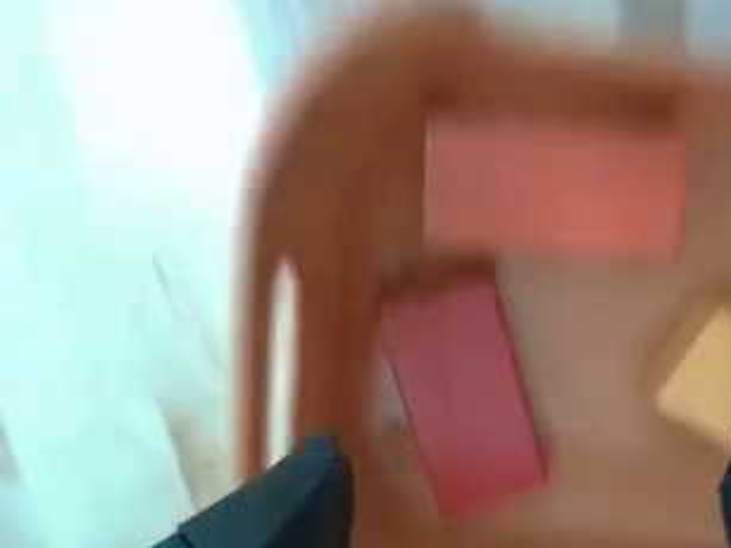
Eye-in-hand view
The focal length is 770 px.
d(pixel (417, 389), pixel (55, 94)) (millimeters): 112
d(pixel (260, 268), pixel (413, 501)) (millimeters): 115
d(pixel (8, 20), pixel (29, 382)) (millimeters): 91
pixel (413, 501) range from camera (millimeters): 215
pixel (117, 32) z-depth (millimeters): 191
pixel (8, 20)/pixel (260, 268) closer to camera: pixel (260, 268)
